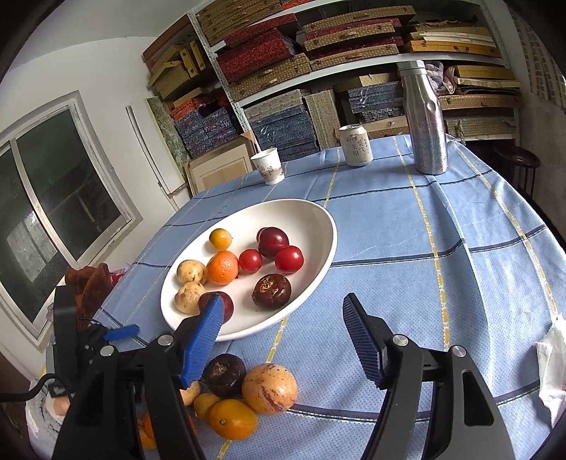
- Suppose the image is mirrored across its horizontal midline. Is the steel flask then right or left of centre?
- right
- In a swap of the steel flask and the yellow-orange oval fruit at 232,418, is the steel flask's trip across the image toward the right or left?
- left
